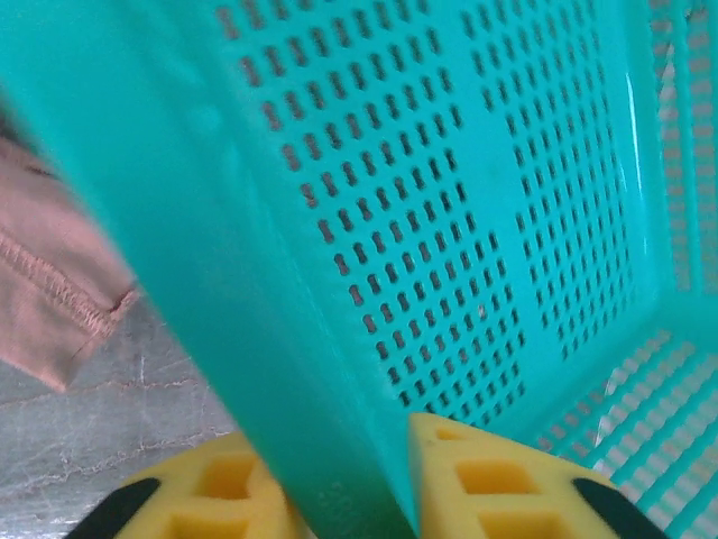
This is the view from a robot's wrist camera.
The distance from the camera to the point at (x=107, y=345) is 16.6 cm.
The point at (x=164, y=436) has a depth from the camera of 17.7 cm.
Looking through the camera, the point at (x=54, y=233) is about 15.5 cm away.
